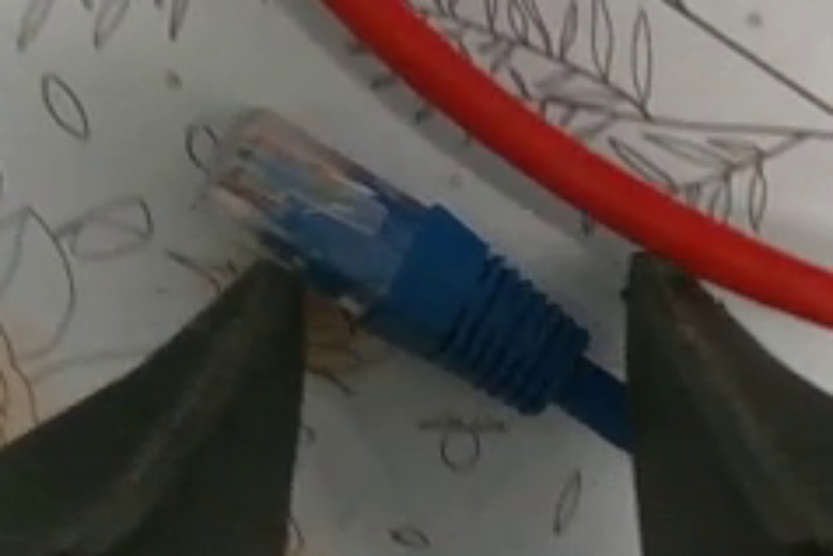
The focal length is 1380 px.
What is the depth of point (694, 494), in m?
0.10
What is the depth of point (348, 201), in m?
0.14
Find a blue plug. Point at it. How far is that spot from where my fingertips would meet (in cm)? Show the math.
Where the fingertips would meet: at (464, 290), depth ≈ 14.9 cm
Blue plug: at (393, 257), depth ≈ 13.9 cm
Forward = object depth - fingertip depth = 13.9 - 14.9 = -1.0 cm
Right of the fingertips ≈ -0.7 cm
Down from the fingertips ≈ -0.5 cm
Total distance = √(forward² + right² + down²) = √((-1.0)² + (-0.7)² + (-0.5)²) = 1.3 cm
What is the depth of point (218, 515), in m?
0.10
